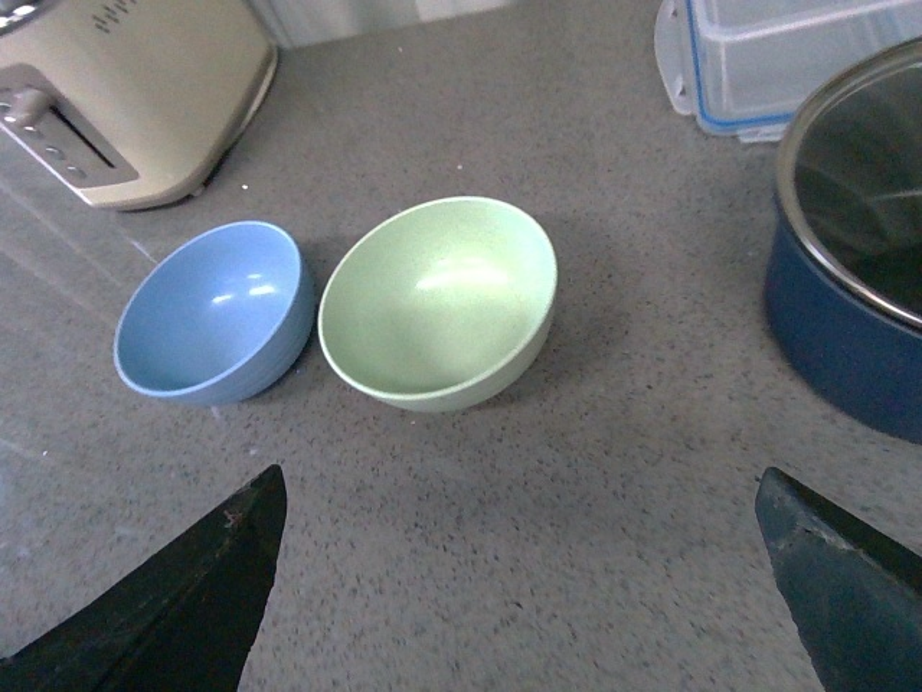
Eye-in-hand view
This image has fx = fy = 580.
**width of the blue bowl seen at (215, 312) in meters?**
0.122

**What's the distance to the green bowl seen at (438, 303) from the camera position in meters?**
0.354

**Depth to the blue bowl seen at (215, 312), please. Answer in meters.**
0.403

